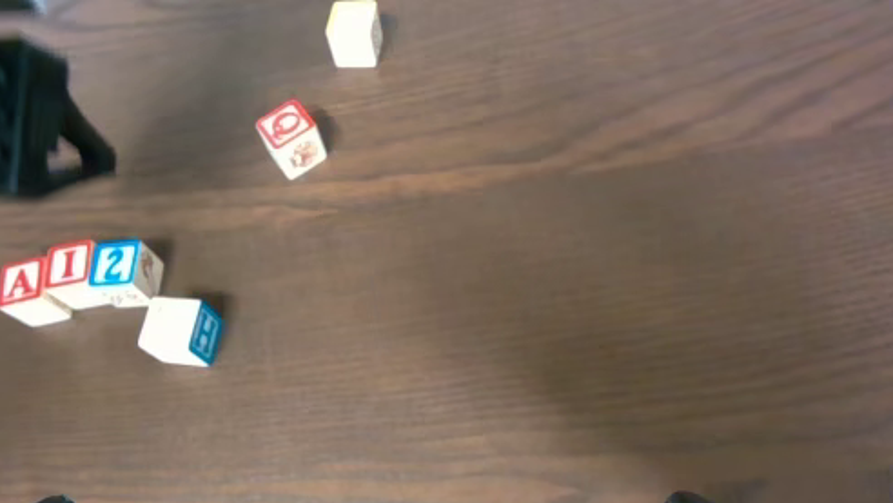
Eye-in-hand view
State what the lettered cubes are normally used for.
Children's play and learning letters
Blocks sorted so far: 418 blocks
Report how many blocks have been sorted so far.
So far, 418 blocks have been sorted.
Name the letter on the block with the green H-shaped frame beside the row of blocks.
It's H, but the face is blue, not green
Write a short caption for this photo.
Toy blocks on a dark wooden table
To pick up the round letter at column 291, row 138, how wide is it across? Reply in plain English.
About 34 mm.
